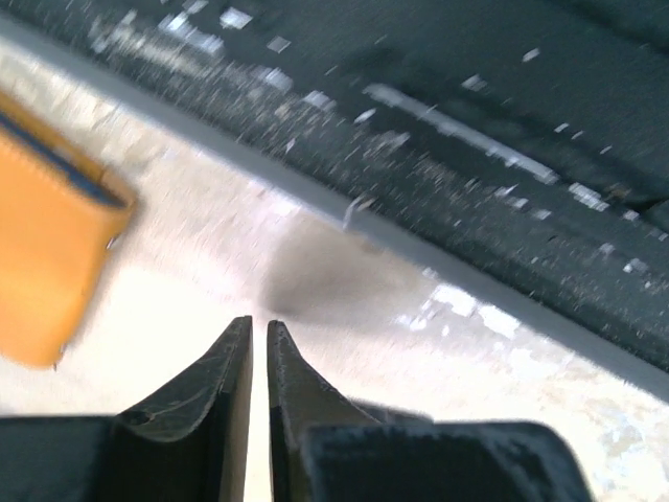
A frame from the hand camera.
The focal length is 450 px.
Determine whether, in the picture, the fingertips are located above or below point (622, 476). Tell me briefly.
In the picture, the fingertips are above point (622, 476).
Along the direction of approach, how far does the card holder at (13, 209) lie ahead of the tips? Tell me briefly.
Approx. 3.0cm.
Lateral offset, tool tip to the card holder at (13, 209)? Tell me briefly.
From here, 8.2cm left.
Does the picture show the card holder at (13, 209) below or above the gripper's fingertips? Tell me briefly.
In the picture, the card holder at (13, 209) is above the gripper's fingertips.
